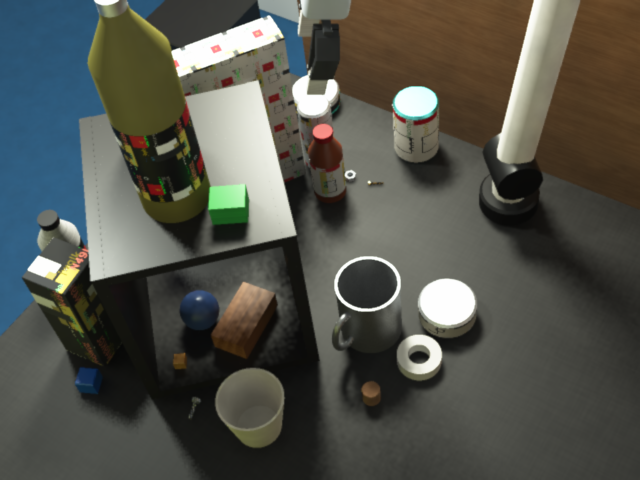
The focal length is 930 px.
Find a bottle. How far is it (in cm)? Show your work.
Location: (148, 113)
Edges: (109, 120), (184, 95)
Size in pixels = √((184 − 109)² + (120 − 95)²) = 79 px
Physical size ≈ 8.5 cm
Depth = focal length × physical size ÷ size in pixels = 930 × 8.5 ÷ 79 = 100.1 cm
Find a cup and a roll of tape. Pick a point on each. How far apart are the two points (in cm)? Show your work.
Cup: pixel (252, 406), depth ≈ 131.4 cm
Roll of tape: pixel (415, 346), depth ≈ 133.6 cm
Offset in the image plane ≈ 24.5 cm
Depth offset = 133.6 − 131.4 = 2.2 cm
Total distance = √(offset in the image plane² + depth offset²) = √(24.5² + 2.2²) = 24.6 cm
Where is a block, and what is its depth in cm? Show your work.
Location: (229, 204)
Edges: (208, 206), (248, 203)
Size in pixels = √((248 − 208)² + (206 − 203)²) = 40 px
Physical size ≈ 4.8 cm
Depth = focal length × physical size ÷ size in pixels = 930 × 4.8 ÷ 40 = 111.6 cm
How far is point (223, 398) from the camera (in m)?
1.257
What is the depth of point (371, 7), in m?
1.699
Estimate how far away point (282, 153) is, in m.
1.507
